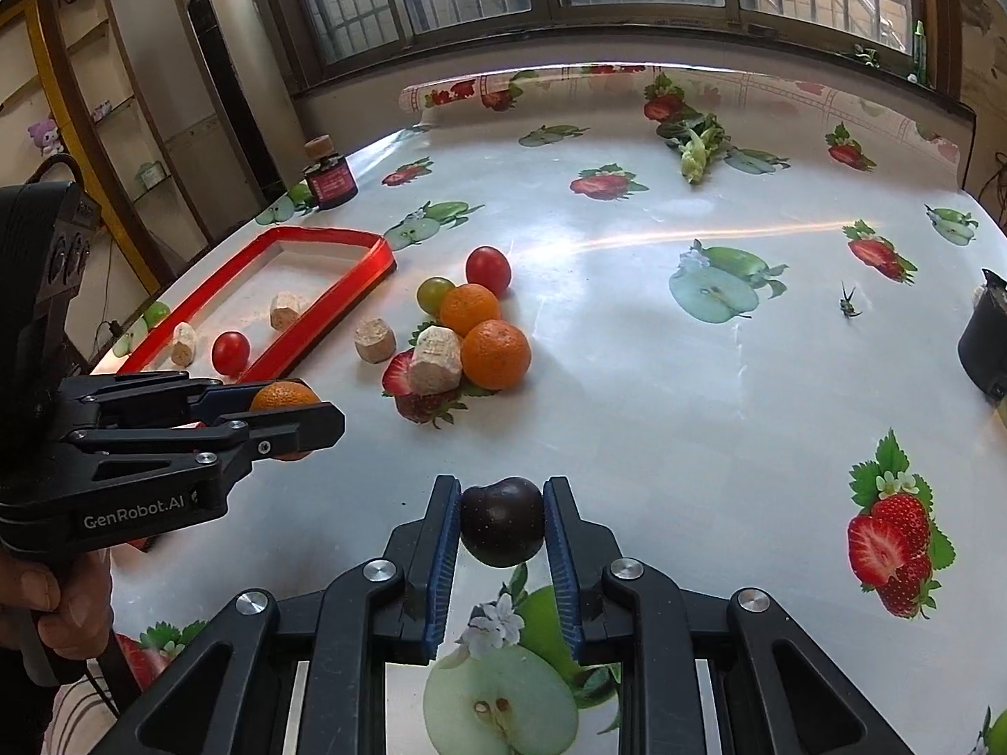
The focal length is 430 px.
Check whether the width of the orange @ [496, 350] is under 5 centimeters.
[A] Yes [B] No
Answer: A
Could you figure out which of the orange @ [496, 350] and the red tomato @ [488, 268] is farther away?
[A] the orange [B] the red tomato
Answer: B
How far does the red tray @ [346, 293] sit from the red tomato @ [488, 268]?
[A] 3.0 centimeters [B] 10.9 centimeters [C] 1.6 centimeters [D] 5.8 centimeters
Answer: B
